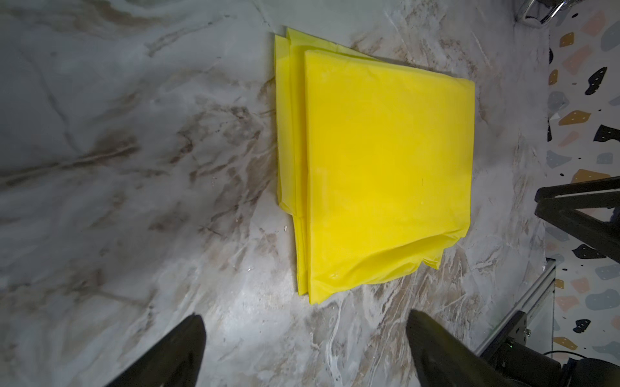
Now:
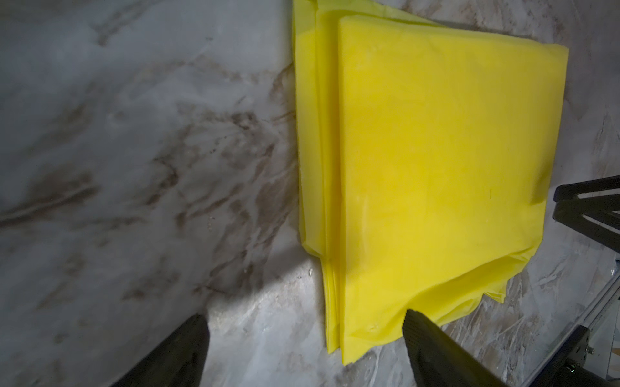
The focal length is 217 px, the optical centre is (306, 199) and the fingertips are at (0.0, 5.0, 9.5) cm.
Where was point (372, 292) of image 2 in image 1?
[331, 245]
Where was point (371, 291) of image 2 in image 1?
[330, 243]
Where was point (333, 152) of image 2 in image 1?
[301, 138]
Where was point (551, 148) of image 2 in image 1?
[469, 155]
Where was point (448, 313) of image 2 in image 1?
[393, 271]
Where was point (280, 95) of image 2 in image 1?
[265, 98]
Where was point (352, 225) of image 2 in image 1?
[315, 191]
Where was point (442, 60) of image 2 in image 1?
[377, 82]
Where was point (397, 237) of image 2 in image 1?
[349, 204]
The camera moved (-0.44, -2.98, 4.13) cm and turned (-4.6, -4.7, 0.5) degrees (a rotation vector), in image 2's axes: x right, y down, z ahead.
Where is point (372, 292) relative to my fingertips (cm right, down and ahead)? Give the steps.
Match in image 1: (331, 245)
Lens distortion: small
Corrected for the turn = (331, 245) rotated by (4.6, 4.7, -0.5) degrees = (349, 227)
Parallax in y = 227 - 292 = -65 px
Pixels from centre = 227 - 199 = 28 px
Depth = (focal length * move down - pixels from centre * move ahead) / parallax = (217 * (-2.98) - 28 * 4.13) / (-65) = (-646.66 - 115.64) / (-65) = -762.3 / (-65) = 11.7 cm
Right of the camera: about 3.5 cm
Down from the camera: about 4.7 cm
Offset = (right, down, depth) - fingertips = (3.5, 4.7, 11.7) - (0.0, 5.0, 9.5) = (3.5, -0.3, 2.2) cm
Would the fingertips close on that exact spot? no
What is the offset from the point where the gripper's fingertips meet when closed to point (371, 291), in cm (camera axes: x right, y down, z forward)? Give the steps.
Match in image 1: (330, 243)
Lens distortion: small
Corrected for the turn = (330, 243) rotated by (4.6, 4.7, -0.5) degrees = (348, 225)
Parallax in y = 225 - 291 = -66 px
Pixels from centre = 225 - 199 = 26 px
Depth = (focal length * move down - pixels from centre * move ahead) / parallax = (217 * (-2.98) - 26 * 4.13) / (-66) = (-646.66 - 107.38) / (-66) = -754.04 / (-66) = 11.4 cm
Right of the camera: about 3.4 cm
Down from the camera: about 4.5 cm
Offset = (right, down, depth) - fingertips = (3.4, 4.5, 11.4) - (0.0, 5.0, 9.5) = (3.4, -0.5, 1.9) cm
Would the fingertips close on that exact spot? no
